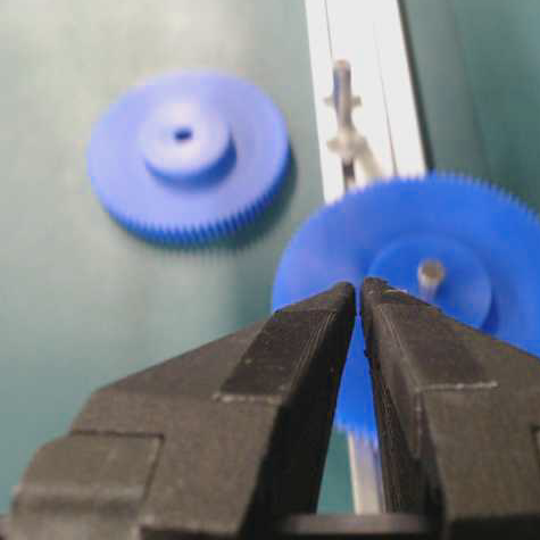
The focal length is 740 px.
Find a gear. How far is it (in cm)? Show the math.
Location: (188, 154)
Edges: (102, 201), (279, 112)
Size in pixels = √((279 − 102)² + (201 − 112)²) = 198 px
Actual size ≈ 11.9 cm
Depth = focal length × actual size / size in pixels = 740 × 11.9 / 198 = 44.5 cm
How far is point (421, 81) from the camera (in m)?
0.49
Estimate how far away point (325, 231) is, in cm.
37.4
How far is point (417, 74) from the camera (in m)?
0.49
